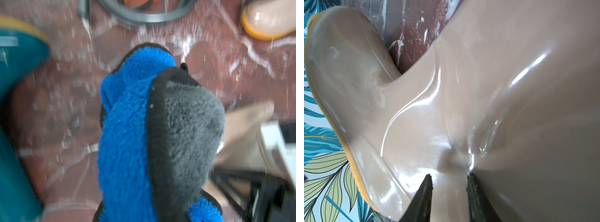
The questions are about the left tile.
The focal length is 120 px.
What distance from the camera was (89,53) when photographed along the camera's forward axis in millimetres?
270

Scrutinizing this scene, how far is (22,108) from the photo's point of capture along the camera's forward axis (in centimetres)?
25.6

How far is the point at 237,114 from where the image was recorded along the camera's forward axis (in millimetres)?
252

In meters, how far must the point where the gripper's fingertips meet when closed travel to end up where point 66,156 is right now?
0.219

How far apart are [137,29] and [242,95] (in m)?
0.270

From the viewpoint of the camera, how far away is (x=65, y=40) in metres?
0.273

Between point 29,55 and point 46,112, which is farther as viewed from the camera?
point 46,112

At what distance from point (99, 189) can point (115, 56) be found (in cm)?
24.6

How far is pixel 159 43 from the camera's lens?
27.2cm

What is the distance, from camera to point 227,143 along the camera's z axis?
0.245 metres

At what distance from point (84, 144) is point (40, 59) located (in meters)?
0.157

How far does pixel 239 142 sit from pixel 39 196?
0.391 m

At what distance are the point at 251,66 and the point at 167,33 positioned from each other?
0.207 metres

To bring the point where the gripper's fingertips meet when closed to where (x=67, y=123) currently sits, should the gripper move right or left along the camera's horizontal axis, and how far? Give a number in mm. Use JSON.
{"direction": "left", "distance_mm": 161}

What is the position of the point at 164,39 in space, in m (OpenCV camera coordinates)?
(0.037, -0.150, 0.273)

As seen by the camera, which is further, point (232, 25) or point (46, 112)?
point (232, 25)

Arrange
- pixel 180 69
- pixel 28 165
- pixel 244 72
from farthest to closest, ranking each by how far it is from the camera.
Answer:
pixel 244 72, pixel 28 165, pixel 180 69

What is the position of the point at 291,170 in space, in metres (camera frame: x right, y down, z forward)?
(0.181, 0.071, 0.140)

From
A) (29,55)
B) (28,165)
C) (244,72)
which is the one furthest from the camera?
(244,72)

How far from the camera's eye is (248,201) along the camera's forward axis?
6.39 inches

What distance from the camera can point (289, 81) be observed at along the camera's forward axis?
10.29 inches

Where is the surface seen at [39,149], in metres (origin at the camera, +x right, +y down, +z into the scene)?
(-0.198, 0.066, 0.247)

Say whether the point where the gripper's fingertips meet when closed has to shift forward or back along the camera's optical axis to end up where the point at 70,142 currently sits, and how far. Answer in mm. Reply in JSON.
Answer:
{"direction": "forward", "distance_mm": 153}

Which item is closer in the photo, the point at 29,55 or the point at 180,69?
the point at 180,69

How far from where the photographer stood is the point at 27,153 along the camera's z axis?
0.807 ft

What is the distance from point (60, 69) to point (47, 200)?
0.226 m

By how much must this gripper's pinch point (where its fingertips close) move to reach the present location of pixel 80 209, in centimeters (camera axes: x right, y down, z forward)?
(-12.8, 11.4, 13.8)
